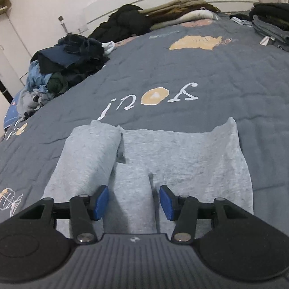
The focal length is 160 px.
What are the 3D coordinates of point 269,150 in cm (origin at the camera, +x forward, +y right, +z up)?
(15.2, 14.6, -0.5)

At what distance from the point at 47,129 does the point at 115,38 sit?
102.2cm

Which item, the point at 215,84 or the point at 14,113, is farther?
the point at 14,113

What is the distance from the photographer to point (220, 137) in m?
0.169

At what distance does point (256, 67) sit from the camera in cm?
27.3

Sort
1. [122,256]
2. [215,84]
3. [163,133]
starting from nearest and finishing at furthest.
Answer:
[122,256] → [163,133] → [215,84]

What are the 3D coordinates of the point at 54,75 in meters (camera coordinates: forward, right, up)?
(0.586, -0.377, 0.296)

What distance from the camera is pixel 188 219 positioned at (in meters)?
0.072

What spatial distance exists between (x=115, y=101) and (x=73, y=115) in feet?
0.395

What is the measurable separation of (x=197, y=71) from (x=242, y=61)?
125 mm

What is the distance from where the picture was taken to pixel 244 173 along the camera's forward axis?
0.383 feet

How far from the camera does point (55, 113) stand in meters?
0.457

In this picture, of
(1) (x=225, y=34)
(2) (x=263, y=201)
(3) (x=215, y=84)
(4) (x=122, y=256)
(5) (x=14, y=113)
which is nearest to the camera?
(4) (x=122, y=256)

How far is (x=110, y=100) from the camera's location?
0.366 metres

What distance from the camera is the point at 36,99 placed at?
604 millimetres

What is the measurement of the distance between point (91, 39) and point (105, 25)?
0.703m

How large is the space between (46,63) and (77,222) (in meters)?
0.744

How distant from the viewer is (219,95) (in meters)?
0.249

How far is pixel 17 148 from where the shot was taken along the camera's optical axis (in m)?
0.400

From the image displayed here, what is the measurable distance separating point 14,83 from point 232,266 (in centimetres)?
241.9

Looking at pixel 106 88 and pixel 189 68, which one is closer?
pixel 189 68

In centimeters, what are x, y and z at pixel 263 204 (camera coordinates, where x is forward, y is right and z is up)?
(11.8, 11.4, -5.5)

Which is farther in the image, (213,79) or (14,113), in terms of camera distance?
(14,113)
